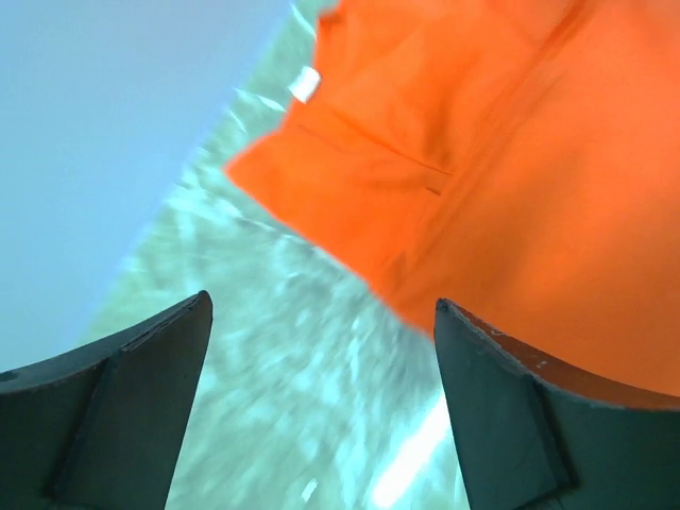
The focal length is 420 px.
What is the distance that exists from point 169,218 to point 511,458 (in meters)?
0.38

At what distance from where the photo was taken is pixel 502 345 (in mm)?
99

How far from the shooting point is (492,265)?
0.26 m

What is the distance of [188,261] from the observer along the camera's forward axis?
37.4cm

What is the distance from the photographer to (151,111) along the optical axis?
0.35 metres

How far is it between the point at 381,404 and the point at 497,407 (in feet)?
0.65

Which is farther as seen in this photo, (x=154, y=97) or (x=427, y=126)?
(x=154, y=97)

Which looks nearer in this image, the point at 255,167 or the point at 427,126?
the point at 427,126

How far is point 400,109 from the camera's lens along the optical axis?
0.30m

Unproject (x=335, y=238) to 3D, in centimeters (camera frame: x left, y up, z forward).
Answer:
(0.2, 1.4, 30.4)

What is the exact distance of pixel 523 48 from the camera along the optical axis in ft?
0.87

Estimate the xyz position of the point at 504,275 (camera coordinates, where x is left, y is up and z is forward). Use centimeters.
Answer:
(-10.1, -1.1, 25.2)

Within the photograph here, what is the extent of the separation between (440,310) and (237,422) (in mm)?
238

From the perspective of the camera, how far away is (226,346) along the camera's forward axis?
1.113 feet

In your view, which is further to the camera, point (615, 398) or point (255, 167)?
point (255, 167)

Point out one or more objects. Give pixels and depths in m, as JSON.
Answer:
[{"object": "orange t-shirt", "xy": [478, 159], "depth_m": 0.269}]

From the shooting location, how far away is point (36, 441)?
65 mm

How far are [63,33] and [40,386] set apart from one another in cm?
30.0
